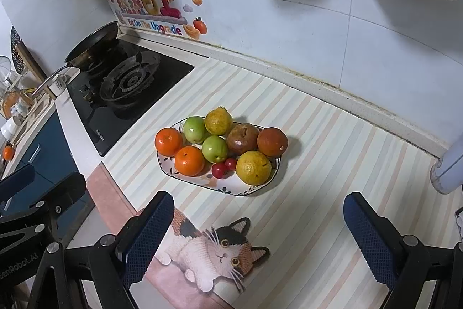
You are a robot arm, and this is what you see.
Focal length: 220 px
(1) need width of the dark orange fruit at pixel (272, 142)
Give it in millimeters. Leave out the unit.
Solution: 56
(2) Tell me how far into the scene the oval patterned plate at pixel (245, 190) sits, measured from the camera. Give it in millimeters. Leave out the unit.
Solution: 396
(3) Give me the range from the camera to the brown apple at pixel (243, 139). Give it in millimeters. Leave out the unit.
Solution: 412
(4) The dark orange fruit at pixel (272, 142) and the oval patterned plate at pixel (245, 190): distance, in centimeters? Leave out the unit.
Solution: 10.3
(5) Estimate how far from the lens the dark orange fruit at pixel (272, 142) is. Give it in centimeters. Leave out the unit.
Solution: 38.5
